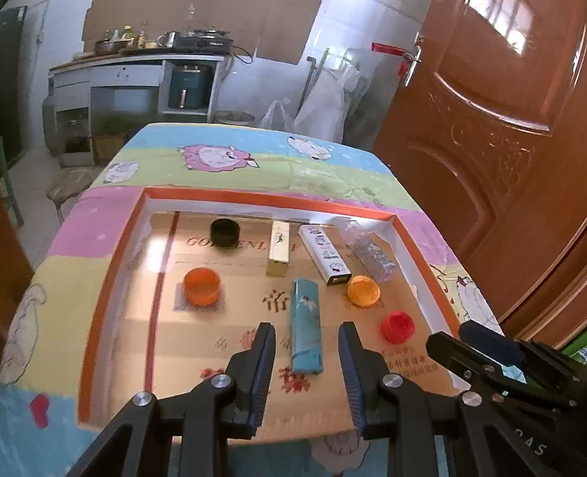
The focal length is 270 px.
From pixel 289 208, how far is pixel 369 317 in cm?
14.4

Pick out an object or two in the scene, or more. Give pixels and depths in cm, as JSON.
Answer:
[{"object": "orange-rimmed tray", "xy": [114, 261], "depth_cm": 17.3}, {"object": "teal box", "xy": [306, 327], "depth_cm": 18.9}]

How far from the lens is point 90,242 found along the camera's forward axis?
21.0 centimetres

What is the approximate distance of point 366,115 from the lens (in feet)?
4.741

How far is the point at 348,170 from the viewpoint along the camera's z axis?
1.576ft

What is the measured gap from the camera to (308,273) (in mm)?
248

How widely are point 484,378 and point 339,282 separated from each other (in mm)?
161

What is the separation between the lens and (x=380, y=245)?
30.9 centimetres

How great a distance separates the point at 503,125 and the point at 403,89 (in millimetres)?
483

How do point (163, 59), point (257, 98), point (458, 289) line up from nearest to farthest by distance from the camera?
point (458, 289)
point (163, 59)
point (257, 98)

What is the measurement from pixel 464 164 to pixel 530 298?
392 millimetres

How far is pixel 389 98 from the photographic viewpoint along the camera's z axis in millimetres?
1341

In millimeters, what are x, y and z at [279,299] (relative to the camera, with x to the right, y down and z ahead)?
(-12, 51, 217)

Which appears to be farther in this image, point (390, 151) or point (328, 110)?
point (328, 110)

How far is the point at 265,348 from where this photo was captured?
97 millimetres

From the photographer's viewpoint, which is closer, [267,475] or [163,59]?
[267,475]

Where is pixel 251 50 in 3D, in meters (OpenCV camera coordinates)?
(-0.316, -1.353, 1.544)

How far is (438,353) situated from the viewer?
135mm
